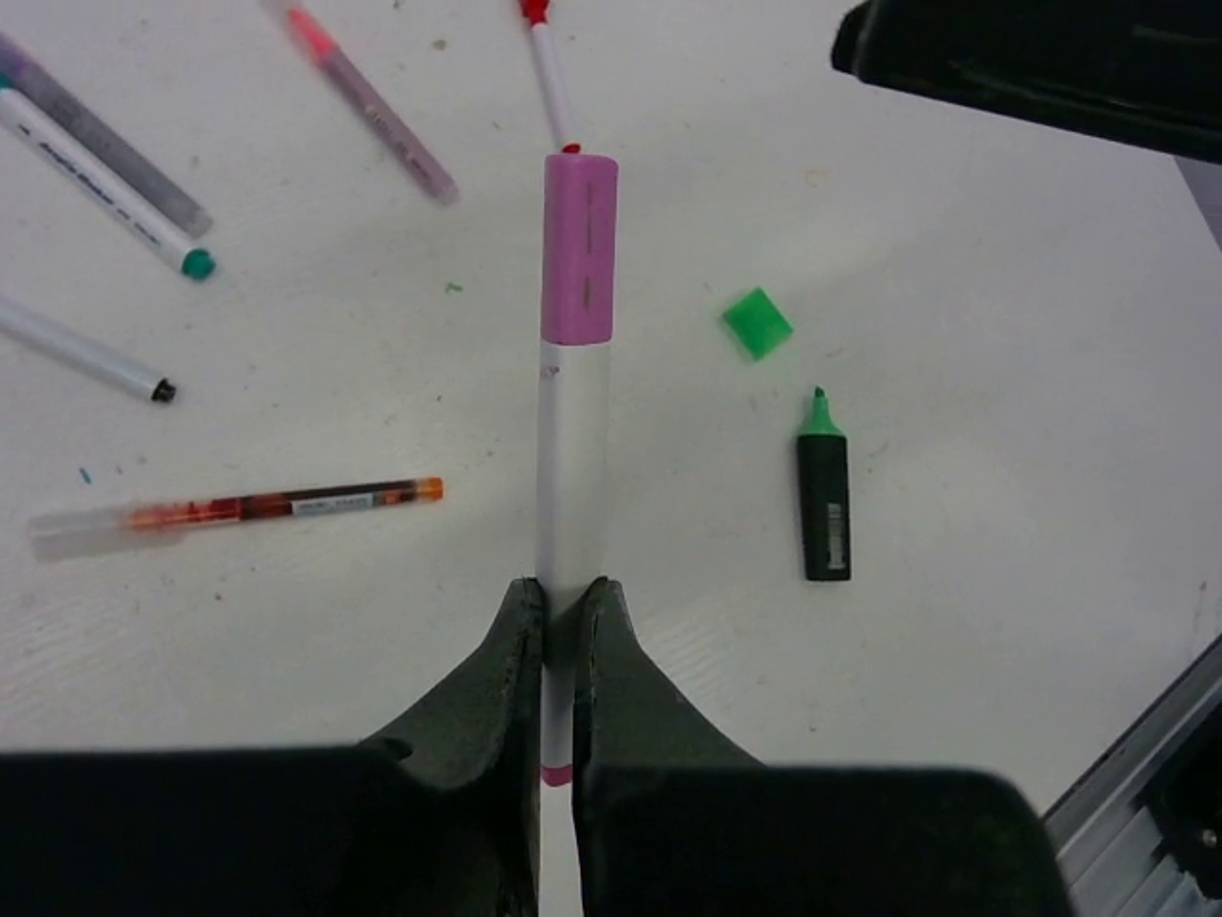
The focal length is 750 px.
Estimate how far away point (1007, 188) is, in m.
0.491
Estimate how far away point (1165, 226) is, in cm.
55.1
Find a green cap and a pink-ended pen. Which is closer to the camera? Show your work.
Green cap: pixel (757, 323), depth ≈ 38.3 cm
Pink-ended pen: pixel (337, 58), depth ≈ 32.7 cm
Compare the depths: 32.7 < 38.3
Answer: pink-ended pen
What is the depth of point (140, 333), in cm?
28.3
